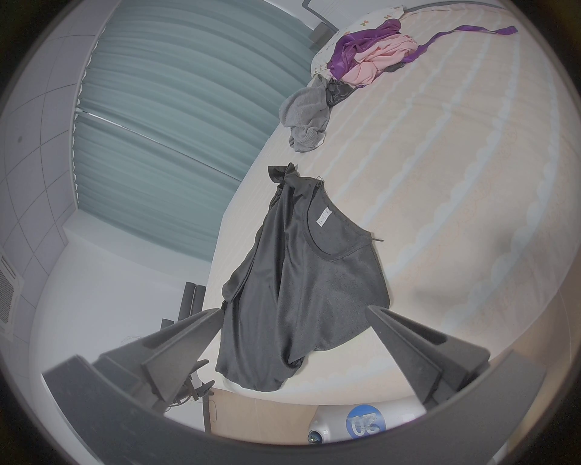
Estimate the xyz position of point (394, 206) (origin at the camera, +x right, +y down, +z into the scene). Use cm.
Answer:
(12.6, -3.2, 16.7)

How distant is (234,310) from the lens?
420 millimetres

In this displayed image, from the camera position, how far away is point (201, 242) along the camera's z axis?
2.217 meters

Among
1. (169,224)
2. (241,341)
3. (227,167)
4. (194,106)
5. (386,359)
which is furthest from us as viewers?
(169,224)

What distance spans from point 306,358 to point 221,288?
58.2 cm

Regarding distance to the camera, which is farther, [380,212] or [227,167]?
[227,167]

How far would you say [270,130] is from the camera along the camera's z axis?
137.8cm

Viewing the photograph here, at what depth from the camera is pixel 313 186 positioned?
30.4cm

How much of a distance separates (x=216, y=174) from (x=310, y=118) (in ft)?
5.005

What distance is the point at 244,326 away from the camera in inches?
13.93

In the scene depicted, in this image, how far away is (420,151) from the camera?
0.493 feet

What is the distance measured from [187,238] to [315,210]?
243.0 centimetres

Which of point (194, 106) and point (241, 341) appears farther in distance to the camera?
point (194, 106)

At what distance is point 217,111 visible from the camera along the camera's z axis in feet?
3.796

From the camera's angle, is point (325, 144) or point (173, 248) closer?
point (325, 144)

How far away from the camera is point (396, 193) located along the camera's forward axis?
0.169 m

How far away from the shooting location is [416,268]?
4.88 inches

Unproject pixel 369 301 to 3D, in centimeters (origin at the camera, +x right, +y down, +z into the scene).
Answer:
(8.3, 7.2, 14.6)

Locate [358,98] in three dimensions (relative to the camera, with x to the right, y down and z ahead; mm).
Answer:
(174, -342, 303)

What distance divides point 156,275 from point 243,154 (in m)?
2.165

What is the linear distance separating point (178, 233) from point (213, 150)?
4.416 feet

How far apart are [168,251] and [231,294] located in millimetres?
2474

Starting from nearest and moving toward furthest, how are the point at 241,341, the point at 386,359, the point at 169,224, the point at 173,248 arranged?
the point at 386,359, the point at 241,341, the point at 169,224, the point at 173,248
